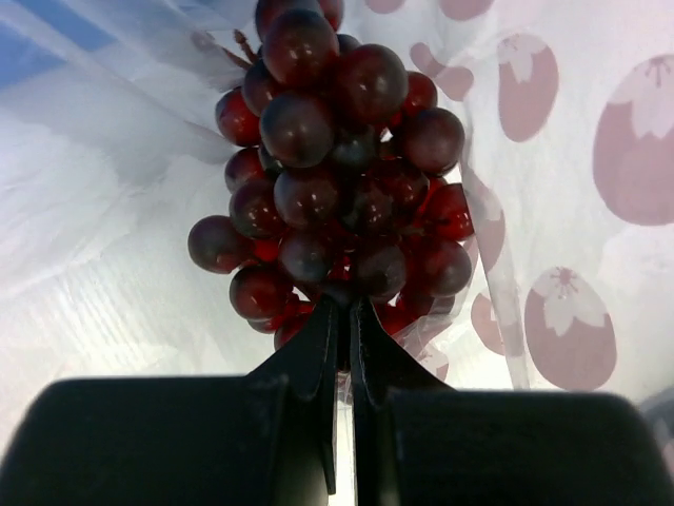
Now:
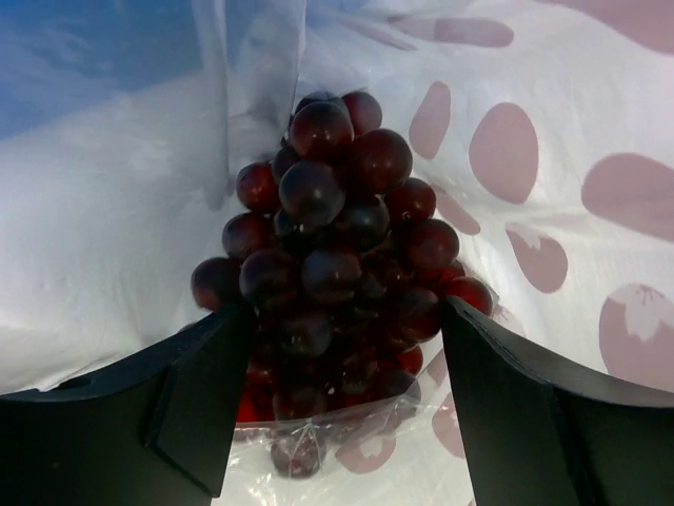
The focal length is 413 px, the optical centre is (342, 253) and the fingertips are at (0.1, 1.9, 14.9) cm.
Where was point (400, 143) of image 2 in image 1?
[393, 62]
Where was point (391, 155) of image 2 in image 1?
[383, 79]
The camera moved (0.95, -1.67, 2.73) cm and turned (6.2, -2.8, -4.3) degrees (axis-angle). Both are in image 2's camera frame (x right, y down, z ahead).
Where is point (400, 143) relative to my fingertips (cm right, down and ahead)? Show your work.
Same point in image 1: (393, 62)
Lens distortion: too large to triangulate
Estimated depth ≈ 14.0 cm
Right of the camera = (x - centre x) · depth / focal length = (400 - 342) · 14.0 / 413 = 2.0 cm
Down from the camera = (y - centre y) · depth / focal length = (143 - 253) · 14.0 / 413 = -3.7 cm
Offset = (right, down, depth) - fingertips = (2.0, -3.7, 14.0) - (0.1, 1.9, 14.9) = (1.9, -5.6, -0.9) cm
If I closed now, would that point be between the fingertips? no
